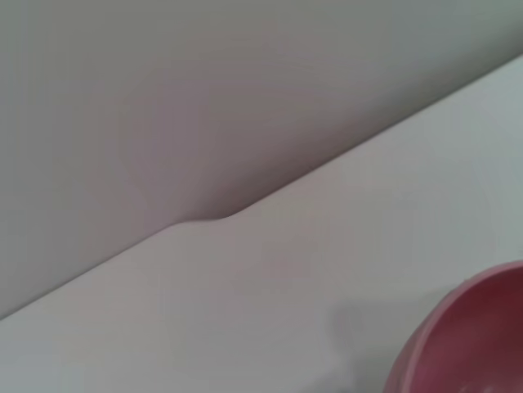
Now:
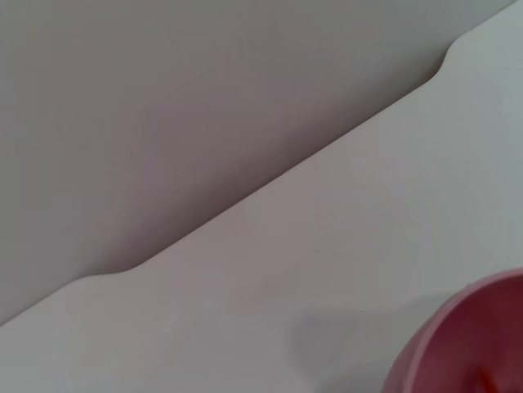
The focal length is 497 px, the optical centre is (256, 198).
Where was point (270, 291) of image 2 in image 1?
[401, 239]
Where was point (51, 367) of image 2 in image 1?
[184, 292]
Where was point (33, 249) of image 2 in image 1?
[174, 181]
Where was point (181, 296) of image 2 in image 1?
[308, 238]
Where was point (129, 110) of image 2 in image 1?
[278, 48]
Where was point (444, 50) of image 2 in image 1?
out of view
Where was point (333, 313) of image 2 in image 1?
[472, 265]
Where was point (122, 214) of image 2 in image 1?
[255, 155]
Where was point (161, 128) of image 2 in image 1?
[303, 69]
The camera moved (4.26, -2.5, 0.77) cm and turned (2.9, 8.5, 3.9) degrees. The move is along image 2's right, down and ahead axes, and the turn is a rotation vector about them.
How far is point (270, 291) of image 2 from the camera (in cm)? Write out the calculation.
Match in image 1: (401, 239)
Lens distortion: small
Without the rotation = (401, 239) rotated by (-2.9, -8.5, -3.9) degrees = (328, 256)
Disparity in x = 328 - 270 = 58 px
Pixels from centre = 328 - 256 = 72 px
Depth = (focal length * move right - pixels from centre * move ahead) / disparity = (497 * 4.26 - 72 * 0.77) / 58 = (2117.22 - 55.44) / 58 = 2061.78 / 58 = 35.5 cm
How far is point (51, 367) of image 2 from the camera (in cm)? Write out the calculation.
Match in image 1: (184, 292)
Lens distortion: small
Without the rotation = (184, 292) rotated by (-2.9, -8.5, -3.9) degrees = (113, 329)
Disparity in x = 113 - 51 = 62 px
Pixels from centre = 113 - 256 = -143 px
Depth = (focal length * move right - pixels from centre * move ahead) / disparity = (497 * 4.26 - (-143) * 0.77) / 62 = (2117.22 - (-110.11)) / 62 = 2227.33 / 62 = 35.9 cm
